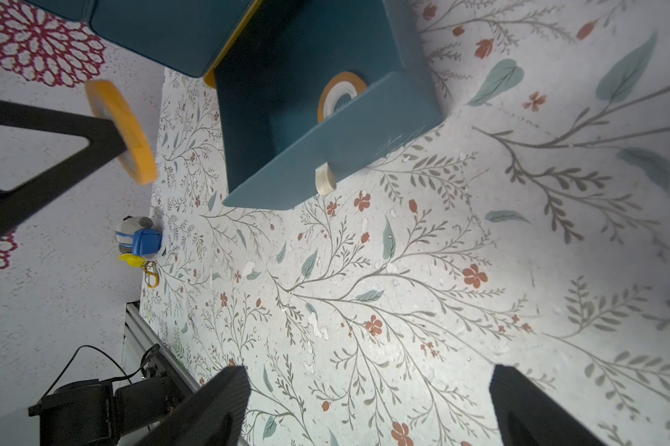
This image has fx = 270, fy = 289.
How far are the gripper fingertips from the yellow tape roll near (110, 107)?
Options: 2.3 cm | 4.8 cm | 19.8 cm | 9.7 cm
19.8 cm
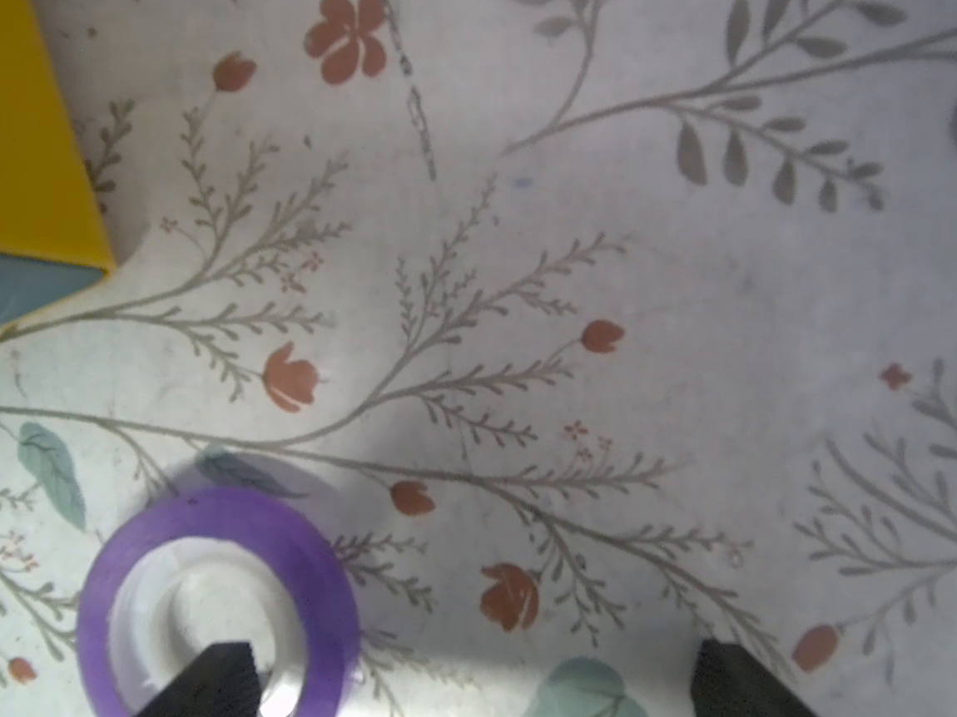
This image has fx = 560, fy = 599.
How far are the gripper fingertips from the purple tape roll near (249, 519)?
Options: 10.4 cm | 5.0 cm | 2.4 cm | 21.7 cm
5.0 cm
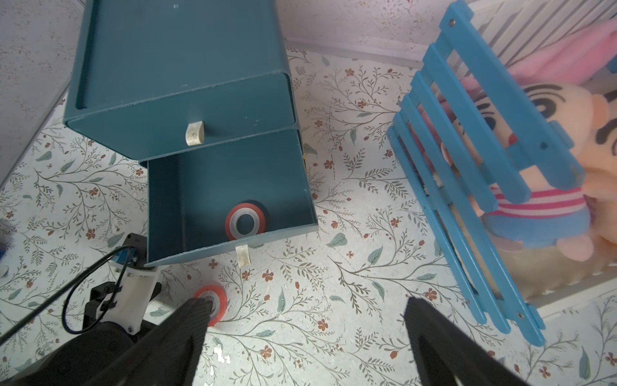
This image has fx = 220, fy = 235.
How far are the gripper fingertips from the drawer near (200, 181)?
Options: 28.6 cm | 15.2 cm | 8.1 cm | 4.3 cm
28.6 cm
